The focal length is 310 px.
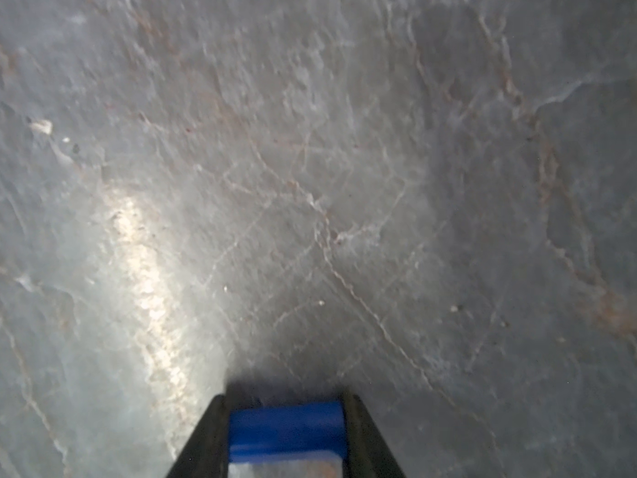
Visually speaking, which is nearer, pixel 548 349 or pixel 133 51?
pixel 133 51

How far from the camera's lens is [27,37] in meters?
0.074

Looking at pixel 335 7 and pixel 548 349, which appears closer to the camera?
pixel 335 7

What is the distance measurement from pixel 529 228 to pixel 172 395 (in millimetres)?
117

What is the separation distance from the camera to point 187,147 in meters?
0.083

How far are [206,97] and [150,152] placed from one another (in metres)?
0.021

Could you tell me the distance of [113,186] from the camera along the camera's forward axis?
0.082 meters

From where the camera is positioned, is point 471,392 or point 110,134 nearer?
point 110,134

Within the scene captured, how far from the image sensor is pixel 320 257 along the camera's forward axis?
91 millimetres

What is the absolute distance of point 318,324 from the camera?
94 millimetres

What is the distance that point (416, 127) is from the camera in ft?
0.290

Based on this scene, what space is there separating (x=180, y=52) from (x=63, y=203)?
0.053m

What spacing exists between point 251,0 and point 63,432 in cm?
13.6

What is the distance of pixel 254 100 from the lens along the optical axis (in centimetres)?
8.3

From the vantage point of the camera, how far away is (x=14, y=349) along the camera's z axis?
86 mm

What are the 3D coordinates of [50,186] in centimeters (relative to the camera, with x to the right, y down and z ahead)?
(-7.8, -1.4, 8.0)

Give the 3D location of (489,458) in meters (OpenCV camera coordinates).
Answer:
(0.054, 0.066, 0.106)

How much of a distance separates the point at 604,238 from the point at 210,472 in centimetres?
12.0

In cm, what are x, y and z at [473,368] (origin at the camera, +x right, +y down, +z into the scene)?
(4.6, 3.7, 10.1)

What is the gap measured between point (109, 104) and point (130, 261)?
42 mm

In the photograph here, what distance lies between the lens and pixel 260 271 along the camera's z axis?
0.090 meters
